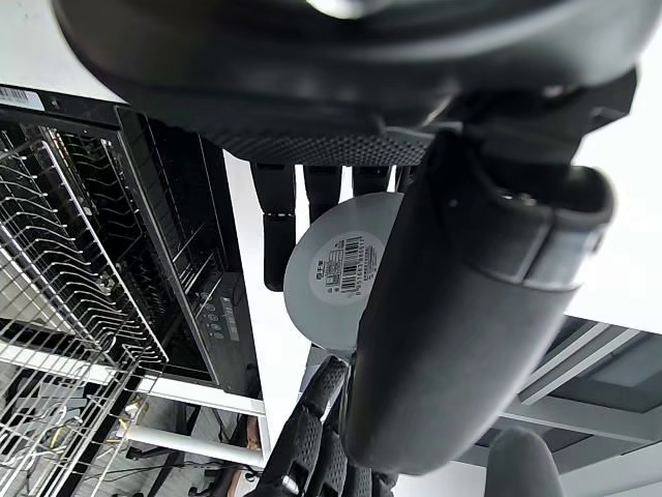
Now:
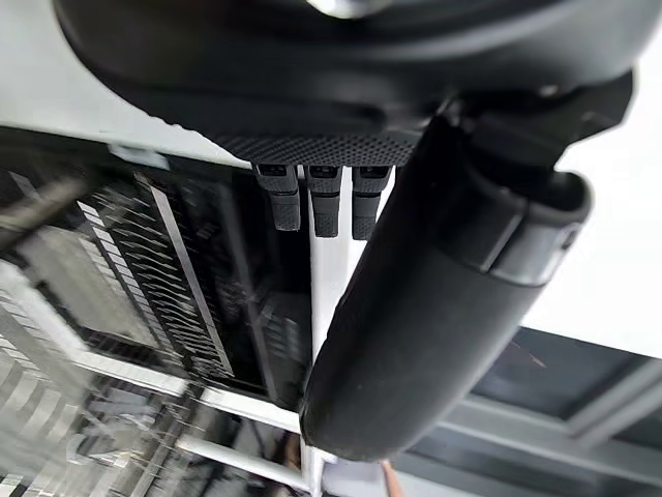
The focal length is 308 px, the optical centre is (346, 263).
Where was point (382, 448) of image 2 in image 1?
on the gripper
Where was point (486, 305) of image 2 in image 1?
on the gripper
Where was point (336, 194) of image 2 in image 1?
on the gripper
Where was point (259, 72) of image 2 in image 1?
on the gripper
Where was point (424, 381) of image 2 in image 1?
on the gripper
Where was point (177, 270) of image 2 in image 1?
[78, 242]
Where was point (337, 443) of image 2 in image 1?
on the gripper
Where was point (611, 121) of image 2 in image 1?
on the gripper
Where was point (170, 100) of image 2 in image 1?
on the gripper
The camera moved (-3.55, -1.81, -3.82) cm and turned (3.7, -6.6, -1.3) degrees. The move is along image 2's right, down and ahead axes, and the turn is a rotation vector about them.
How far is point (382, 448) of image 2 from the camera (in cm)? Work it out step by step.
Match in image 1: it moves with the camera, so can't triangulate
Estimated depth ≈ 6.7 cm
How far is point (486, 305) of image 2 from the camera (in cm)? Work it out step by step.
Match in image 1: it moves with the camera, so can't triangulate
Estimated depth ≈ 4.7 cm
